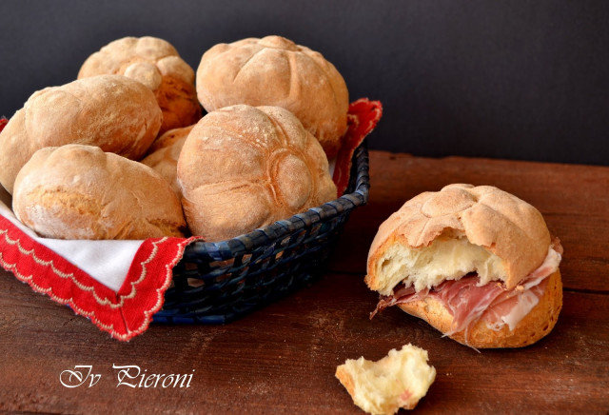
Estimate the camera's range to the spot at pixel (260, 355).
481 millimeters
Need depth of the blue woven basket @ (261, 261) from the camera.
483 millimeters
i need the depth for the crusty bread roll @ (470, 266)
483 millimeters
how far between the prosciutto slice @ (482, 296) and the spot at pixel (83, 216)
214 millimeters
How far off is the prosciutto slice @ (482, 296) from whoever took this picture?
478 millimeters
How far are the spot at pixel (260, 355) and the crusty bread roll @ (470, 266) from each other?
123 millimeters
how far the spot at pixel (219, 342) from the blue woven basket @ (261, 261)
51 millimeters
